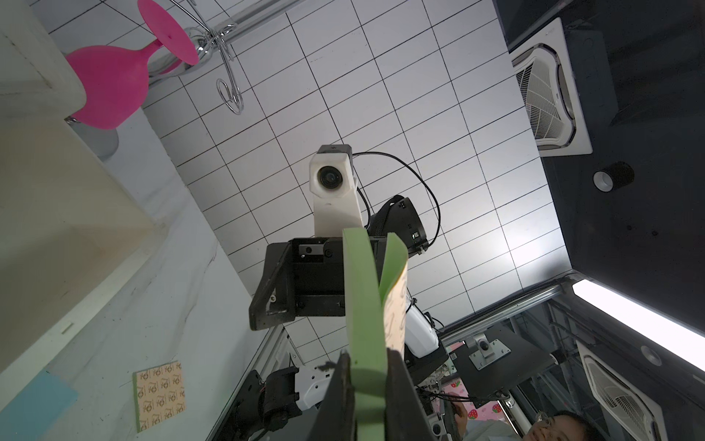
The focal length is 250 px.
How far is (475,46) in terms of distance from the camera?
2.189 feet

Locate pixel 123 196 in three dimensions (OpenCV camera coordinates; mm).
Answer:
(-234, -22, 240)

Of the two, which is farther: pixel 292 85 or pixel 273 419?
pixel 292 85

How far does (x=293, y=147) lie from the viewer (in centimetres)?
70.4

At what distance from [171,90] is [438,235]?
33.33 inches

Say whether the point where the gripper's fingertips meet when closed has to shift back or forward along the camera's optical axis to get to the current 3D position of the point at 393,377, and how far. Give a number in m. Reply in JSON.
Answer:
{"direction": "back", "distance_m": 0.019}

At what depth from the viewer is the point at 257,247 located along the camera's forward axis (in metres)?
0.761

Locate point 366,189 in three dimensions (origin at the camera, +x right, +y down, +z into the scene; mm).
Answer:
(9, -87, 734)

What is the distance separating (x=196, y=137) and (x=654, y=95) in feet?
9.135

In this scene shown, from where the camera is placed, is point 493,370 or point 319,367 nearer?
point 319,367

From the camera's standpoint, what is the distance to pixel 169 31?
318mm

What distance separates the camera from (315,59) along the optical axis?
2.167 ft

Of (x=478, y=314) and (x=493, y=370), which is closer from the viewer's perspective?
(x=493, y=370)

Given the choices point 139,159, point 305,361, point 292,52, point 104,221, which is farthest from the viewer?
point 305,361

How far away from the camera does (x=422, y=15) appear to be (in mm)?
649

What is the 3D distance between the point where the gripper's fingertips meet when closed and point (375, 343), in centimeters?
2.0

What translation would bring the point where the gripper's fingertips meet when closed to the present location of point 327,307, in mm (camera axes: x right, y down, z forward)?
(-31, 18, 113)

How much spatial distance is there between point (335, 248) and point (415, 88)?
2.062 ft

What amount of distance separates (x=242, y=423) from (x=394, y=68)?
85.4cm

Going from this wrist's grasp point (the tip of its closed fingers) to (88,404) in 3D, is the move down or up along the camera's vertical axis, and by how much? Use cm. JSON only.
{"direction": "down", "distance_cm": 17.4}

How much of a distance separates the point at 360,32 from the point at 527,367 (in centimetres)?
94.6

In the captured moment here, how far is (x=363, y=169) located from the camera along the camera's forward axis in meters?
0.722

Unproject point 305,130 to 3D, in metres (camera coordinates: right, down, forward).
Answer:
(-0.165, -0.240, 0.696)

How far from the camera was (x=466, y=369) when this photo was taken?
0.761 m

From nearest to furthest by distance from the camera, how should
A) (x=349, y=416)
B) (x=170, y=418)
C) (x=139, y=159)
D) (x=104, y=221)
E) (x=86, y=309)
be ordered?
(x=349, y=416) < (x=86, y=309) < (x=104, y=221) < (x=170, y=418) < (x=139, y=159)

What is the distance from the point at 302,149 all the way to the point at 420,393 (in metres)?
0.676

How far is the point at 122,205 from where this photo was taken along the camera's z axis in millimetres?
243
